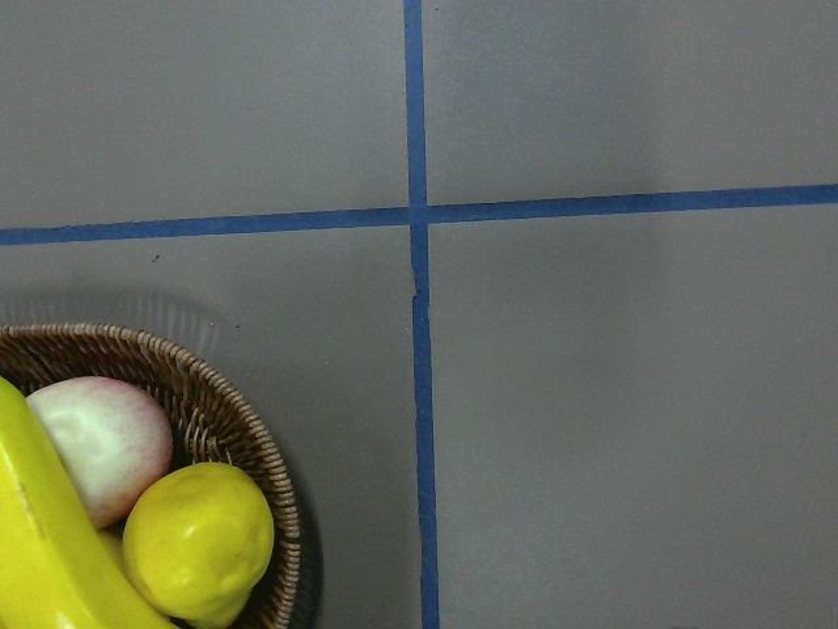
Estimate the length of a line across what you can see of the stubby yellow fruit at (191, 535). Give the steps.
Actual size ≈ 7.0 cm
Endpoints: (138, 502), (261, 578)
Size in the image = √((261 − 138)² + (578 − 502)²) = 145 px
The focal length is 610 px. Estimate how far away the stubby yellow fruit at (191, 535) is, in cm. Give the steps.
Distance from the camera = focal length × actual size / size in the image = 610 × 7.0 / 145 = 29.4 cm
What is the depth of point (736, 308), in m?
0.329
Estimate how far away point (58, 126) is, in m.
0.371
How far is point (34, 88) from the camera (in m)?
0.373
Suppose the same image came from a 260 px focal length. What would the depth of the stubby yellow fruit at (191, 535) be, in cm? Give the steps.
Distance from the camera = focal length × actual size / size in the image = 260 × 7.0 / 145 = 12.6 cm
